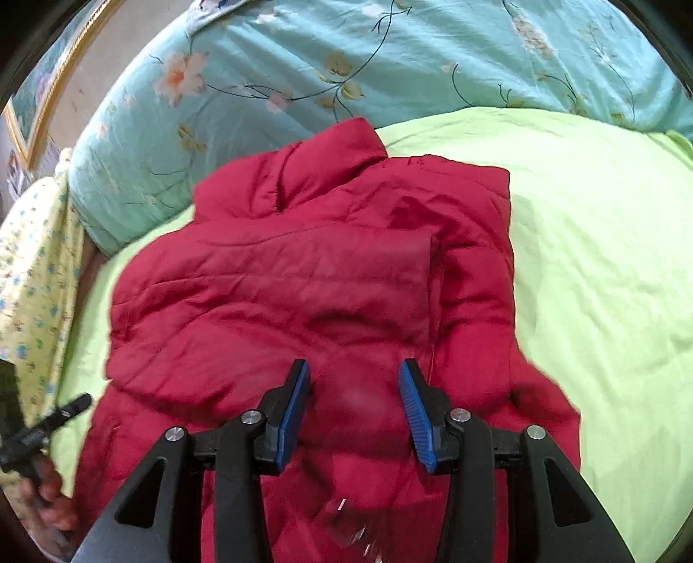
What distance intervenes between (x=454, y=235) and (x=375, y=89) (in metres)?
0.288

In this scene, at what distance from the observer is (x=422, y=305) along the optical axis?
0.392 ft

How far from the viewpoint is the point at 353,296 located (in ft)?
0.414

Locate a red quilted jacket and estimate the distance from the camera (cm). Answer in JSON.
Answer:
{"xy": [282, 282], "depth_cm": 14.0}

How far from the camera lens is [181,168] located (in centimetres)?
36.4

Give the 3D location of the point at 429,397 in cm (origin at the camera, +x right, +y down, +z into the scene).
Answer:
(2.7, 3.5, 8.5)

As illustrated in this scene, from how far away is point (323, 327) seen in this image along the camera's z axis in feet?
0.429

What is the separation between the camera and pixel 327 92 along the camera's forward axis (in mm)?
288

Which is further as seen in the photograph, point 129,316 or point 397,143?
point 397,143

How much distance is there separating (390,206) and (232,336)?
0.391 feet

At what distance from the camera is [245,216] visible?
279 mm

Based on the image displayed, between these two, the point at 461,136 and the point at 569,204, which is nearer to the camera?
the point at 569,204

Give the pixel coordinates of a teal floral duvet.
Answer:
(346, 56)

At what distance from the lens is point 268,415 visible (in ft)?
0.254

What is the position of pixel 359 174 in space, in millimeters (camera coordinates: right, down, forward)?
(9, -125, 252)

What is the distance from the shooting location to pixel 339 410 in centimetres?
11.0

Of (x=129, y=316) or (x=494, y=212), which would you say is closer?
(x=494, y=212)

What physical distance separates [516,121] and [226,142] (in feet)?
1.413

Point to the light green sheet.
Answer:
(584, 259)

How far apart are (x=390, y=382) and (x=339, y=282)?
0.054 m
